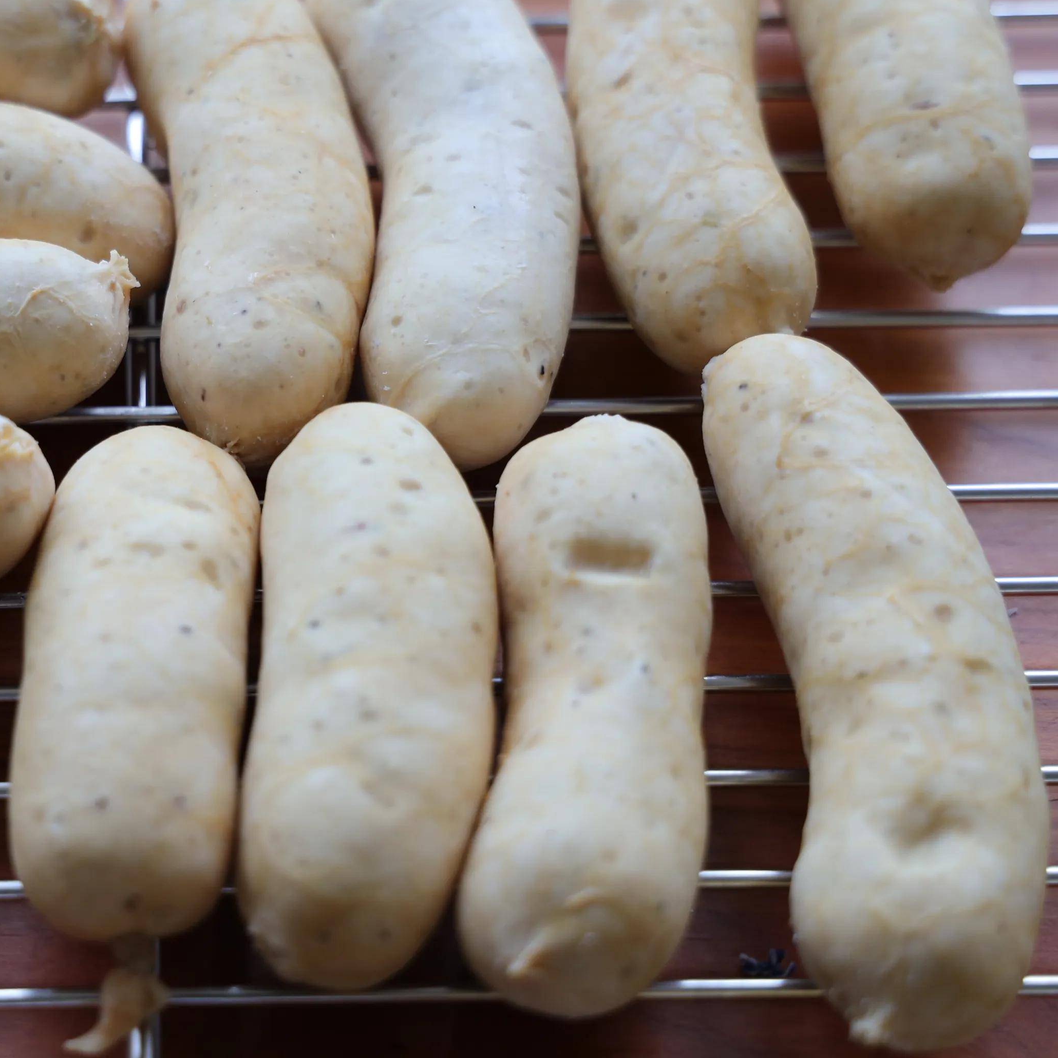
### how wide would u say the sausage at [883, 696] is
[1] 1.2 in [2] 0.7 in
[1] 1.2 in

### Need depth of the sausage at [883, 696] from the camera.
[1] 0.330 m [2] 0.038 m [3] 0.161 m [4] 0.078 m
[1] 0.330 m

